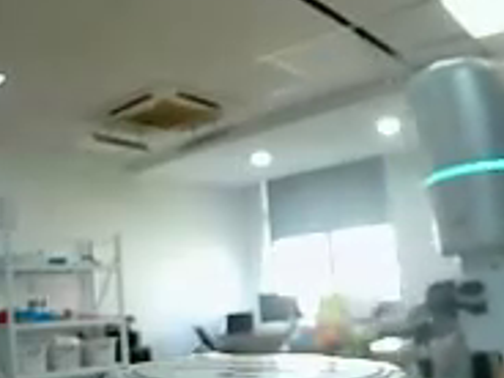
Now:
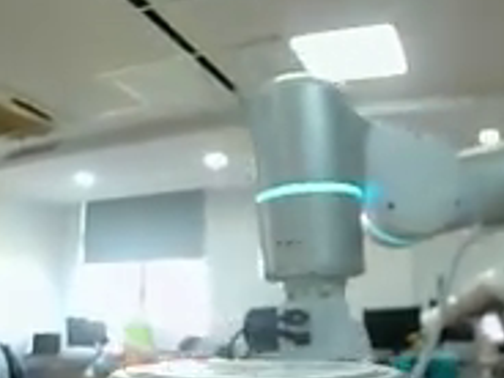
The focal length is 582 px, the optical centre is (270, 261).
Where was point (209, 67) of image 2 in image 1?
[367, 36]
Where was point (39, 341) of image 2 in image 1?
[232, 320]
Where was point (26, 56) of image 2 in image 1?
[183, 51]
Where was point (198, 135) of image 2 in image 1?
[367, 103]
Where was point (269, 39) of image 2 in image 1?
[421, 2]
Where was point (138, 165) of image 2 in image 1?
[312, 140]
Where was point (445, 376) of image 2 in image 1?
out of view
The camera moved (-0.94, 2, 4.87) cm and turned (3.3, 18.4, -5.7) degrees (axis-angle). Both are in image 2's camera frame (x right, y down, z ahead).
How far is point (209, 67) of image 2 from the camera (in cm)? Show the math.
In image 1: (367, 36)
Lens distortion: too large to triangulate
Depth ≈ 349.3 cm
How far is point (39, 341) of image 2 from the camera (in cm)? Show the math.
In image 1: (232, 320)
Lens distortion: too large to triangulate
Depth ≈ 569.6 cm
